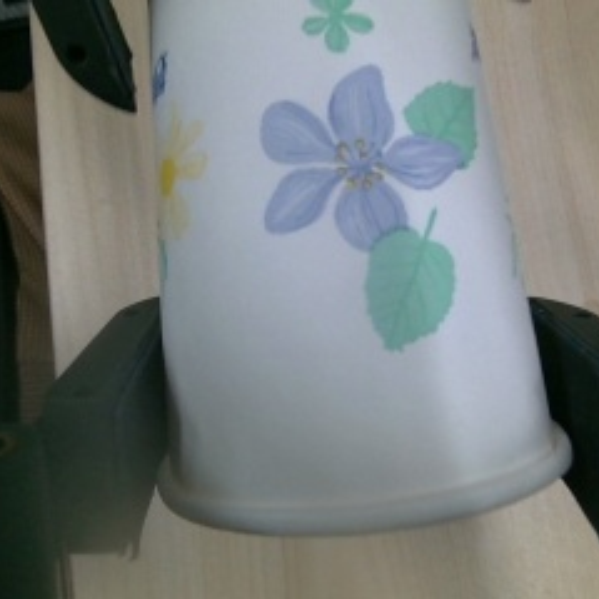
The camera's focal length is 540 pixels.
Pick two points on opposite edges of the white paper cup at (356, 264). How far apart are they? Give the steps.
True span ≈ 4.3 cm
Endpoints: (164, 268), (518, 262)
Span in the image = √((518 − 164)² + (268 − 262)²) = 354 px
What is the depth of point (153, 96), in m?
0.072
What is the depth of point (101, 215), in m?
0.162
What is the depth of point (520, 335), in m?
0.063
